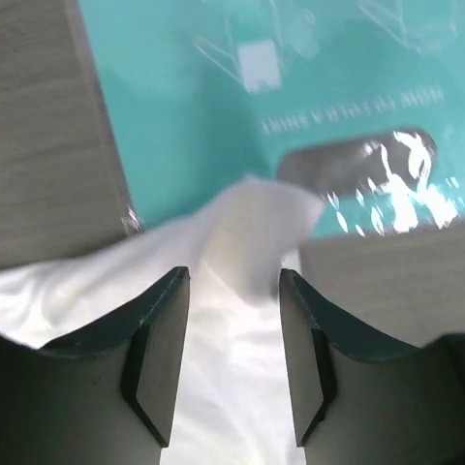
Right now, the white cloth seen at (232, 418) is fifteen centimetres from the gripper tips.
